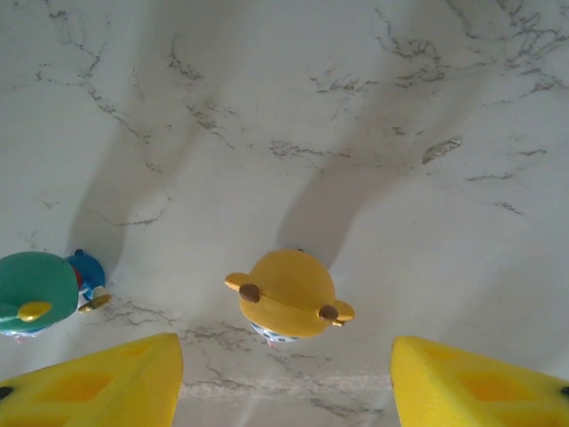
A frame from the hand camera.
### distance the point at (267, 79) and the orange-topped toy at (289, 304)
~84 mm

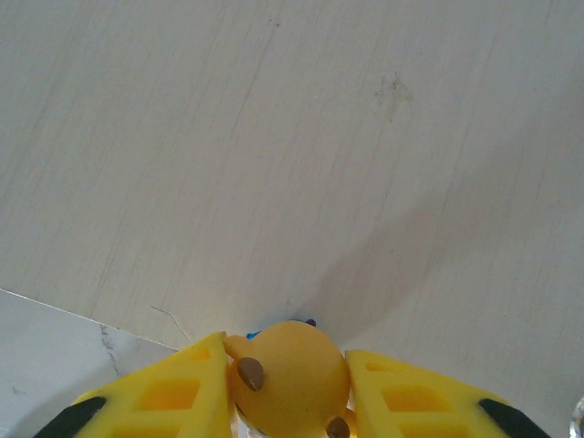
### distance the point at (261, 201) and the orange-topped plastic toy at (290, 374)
~61 mm

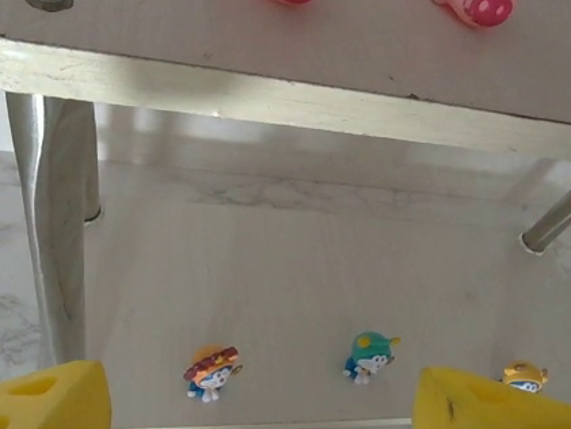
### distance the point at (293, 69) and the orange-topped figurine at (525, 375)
~369 mm

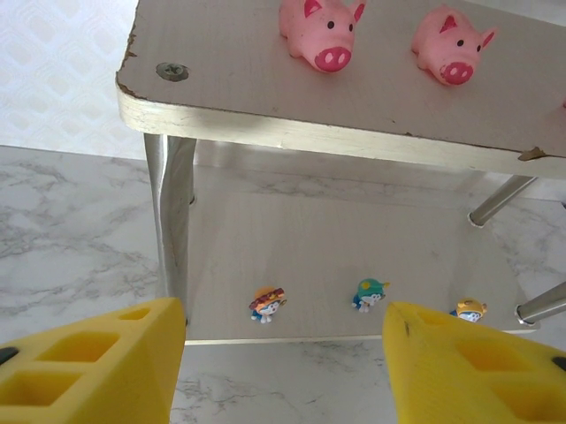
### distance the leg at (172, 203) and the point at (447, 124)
~143 mm

